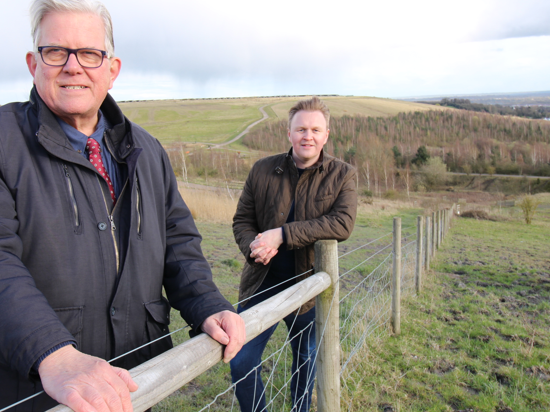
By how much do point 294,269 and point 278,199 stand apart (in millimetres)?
510

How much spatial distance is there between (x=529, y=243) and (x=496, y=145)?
2332 inches

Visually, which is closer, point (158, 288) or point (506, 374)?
point (158, 288)

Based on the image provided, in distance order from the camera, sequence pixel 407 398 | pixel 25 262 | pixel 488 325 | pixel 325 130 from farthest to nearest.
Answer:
pixel 488 325, pixel 407 398, pixel 325 130, pixel 25 262

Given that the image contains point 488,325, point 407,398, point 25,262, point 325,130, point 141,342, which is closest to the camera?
point 25,262

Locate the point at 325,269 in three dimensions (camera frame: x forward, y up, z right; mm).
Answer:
(2388, -385, 305)

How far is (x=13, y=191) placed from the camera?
1194 millimetres

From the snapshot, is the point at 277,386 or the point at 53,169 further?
the point at 277,386

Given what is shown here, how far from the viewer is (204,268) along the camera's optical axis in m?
1.72

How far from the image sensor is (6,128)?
4.07 feet

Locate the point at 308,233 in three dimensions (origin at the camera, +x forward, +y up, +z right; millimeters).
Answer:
(2549, -178, 213)

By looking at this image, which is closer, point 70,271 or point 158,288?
point 70,271

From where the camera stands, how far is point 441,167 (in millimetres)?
51177

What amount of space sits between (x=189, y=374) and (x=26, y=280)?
1.91 feet

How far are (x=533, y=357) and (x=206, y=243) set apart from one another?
6.72m

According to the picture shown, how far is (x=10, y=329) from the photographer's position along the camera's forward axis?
0.97 meters

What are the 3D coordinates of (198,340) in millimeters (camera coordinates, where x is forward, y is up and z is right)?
(1375, -479, -273)

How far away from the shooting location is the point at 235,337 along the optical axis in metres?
1.45

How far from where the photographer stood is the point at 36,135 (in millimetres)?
1276

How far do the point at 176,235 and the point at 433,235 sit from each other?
9028 millimetres

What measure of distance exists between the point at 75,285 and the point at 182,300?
18.2 inches

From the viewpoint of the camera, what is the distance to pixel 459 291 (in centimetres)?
683

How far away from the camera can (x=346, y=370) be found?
141 inches
